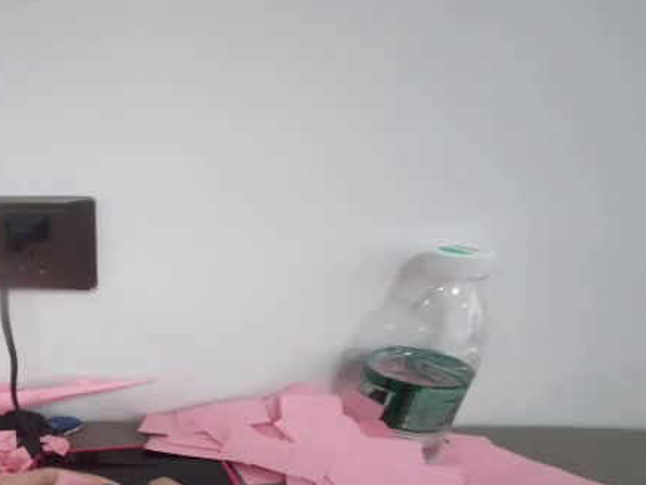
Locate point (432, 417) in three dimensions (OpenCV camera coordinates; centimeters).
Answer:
(7.4, 15.6, 35.4)

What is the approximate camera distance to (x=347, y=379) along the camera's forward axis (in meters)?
0.391

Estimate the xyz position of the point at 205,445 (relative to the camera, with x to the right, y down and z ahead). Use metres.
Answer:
(-0.075, 0.207, 0.338)

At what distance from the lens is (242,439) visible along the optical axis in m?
0.349

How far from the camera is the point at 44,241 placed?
0.267 m

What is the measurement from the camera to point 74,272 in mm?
281

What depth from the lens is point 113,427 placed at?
35.3 cm

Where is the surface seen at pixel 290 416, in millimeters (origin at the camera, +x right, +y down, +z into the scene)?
(-14, 176, 367)

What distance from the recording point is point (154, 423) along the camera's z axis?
1.193 feet

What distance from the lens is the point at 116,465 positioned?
0.352 meters

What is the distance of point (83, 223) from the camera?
273mm

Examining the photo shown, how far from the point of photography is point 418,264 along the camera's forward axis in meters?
0.353
